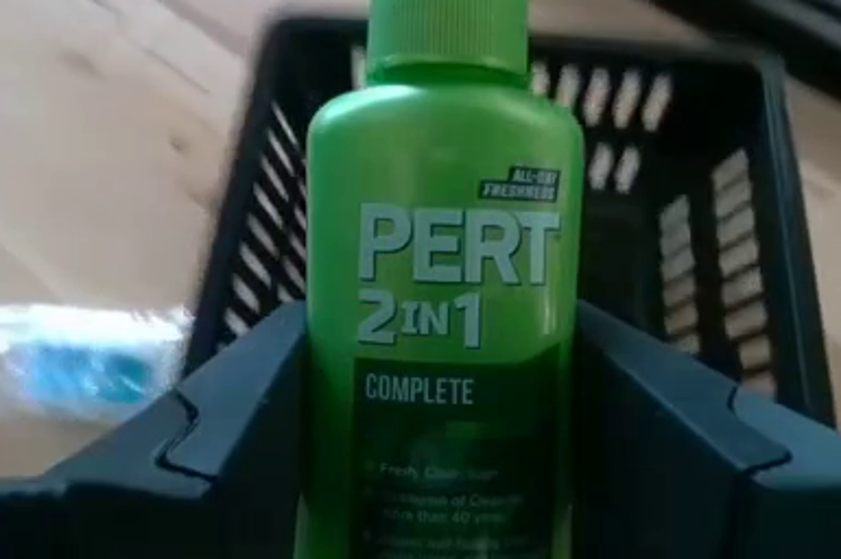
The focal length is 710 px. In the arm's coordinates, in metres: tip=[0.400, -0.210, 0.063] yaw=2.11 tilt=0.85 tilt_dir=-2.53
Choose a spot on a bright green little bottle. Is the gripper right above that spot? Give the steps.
Bright green little bottle: at (440, 289)
Going straight down, the gripper lands at: (442, 321)
Error right in the picture ≈ -0.001 m
Error up in the picture ≈ -0.004 m
Picture right, in the arm's axes = (cos(yaw), sin(yaw)) = (cos(2.11), sin(2.11)) = (-0.513, 0.858)
Picture up, in the arm's axes = (-sin(yaw), cos(yaw)) = (-0.858, -0.513)
Move = error right × picture right + error up × picture up = -0.001 × (-0.513, 0.858) + (-0.004) × (-0.858, -0.513) = (0.004, 0.001) m
New position = tip + move = (0.400, -0.210) + (0.004, 0.001) = (0.404, -0.209) m
Distance to move = √(0.004² + 0.001²) = 0.004 m
Lined up (within 0.02 m)? 0.004 < 0.02, so yes
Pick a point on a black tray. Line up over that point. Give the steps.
Black tray: at (689, 228)
Going straight down, the gripper lands at: (442, 321)
Error right in the picture ≈ 0.060 m
Error up in the picture ≈ 0.038 m
Picture right, in the arm's axes = (cos(yaw), sin(yaw)) = (cos(2.11), sin(2.11)) = (-0.513, 0.858)
Picture up, in the arm's axes = (-sin(yaw), cos(yaw)) = (-0.858, -0.513)
Move = error right × picture right + error up × picture up = 0.060 × (-0.513, 0.858) + 0.038 × (-0.858, -0.513) = (-0.063, 0.032) m
New position = tip + move = (0.400, -0.210) + (-0.063, 0.032) = (0.337, -0.178) m
Distance to move = √((-0.063)² + 0.032²) = 0.071 m
Lined up already (within 0.02 m)? 0.071 ≥ 0.02, so no
